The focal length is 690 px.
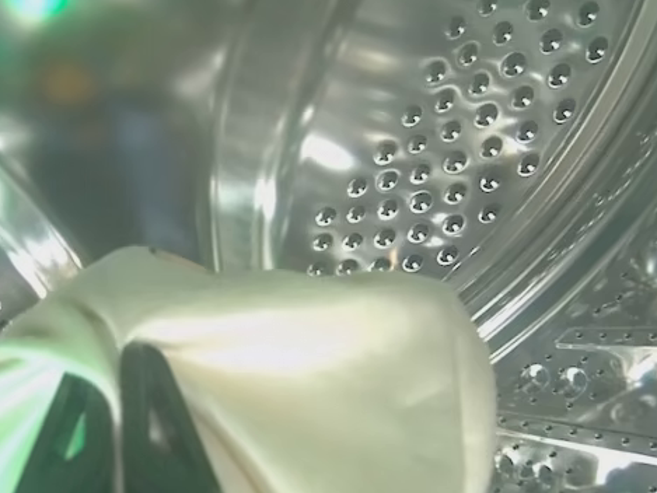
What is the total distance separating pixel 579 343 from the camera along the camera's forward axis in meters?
0.33

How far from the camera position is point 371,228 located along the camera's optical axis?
1.041 feet

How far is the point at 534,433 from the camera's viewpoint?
32.2 cm

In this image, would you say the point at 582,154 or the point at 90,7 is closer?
the point at 90,7

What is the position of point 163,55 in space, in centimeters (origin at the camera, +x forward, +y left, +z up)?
(24.6, 5.9, 7.0)

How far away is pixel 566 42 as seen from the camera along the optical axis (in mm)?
299

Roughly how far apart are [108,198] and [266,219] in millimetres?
68

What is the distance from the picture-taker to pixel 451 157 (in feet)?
1.02

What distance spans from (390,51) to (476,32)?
34mm

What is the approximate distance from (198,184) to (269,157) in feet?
0.10

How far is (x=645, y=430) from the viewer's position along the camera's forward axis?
0.29 m

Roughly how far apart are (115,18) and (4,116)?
0.187 ft

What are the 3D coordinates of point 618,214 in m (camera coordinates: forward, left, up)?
(0.324, -0.116, 0.013)

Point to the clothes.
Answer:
(348, 369)

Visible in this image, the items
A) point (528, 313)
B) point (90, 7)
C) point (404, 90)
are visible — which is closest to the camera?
point (90, 7)

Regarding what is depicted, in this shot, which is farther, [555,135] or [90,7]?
[555,135]

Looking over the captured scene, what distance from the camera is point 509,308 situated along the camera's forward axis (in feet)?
1.15

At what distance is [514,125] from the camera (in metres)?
0.31
